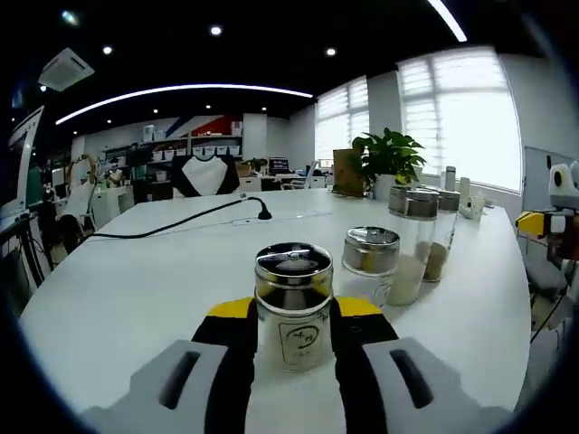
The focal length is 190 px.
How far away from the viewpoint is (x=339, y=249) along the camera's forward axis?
12.71 inches

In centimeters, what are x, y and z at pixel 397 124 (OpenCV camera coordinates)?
(143.7, -127.9, 219.2)

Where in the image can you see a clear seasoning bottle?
(294, 307)

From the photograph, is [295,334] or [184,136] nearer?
[295,334]

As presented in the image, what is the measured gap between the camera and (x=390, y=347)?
52 mm

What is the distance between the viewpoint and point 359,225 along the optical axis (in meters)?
0.462

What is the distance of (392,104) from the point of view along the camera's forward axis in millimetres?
2186

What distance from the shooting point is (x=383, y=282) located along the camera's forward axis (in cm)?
12.5

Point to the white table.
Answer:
(136, 298)

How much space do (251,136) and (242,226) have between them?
16.309ft

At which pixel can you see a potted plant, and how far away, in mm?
(389, 161), 793 mm

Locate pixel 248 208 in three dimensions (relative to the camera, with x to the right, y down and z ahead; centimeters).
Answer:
(-16.4, -2.3, 64.7)

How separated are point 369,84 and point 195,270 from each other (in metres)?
3.429

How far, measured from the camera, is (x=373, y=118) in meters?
2.567

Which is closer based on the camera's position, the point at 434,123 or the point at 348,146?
the point at 434,123

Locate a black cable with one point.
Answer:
(181,221)

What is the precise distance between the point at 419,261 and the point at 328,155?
3959mm

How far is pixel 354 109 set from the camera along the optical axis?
9.820 feet

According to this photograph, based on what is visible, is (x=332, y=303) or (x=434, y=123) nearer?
(x=332, y=303)

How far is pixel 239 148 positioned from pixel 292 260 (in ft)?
16.748

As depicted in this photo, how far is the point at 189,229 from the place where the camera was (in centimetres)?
40.8
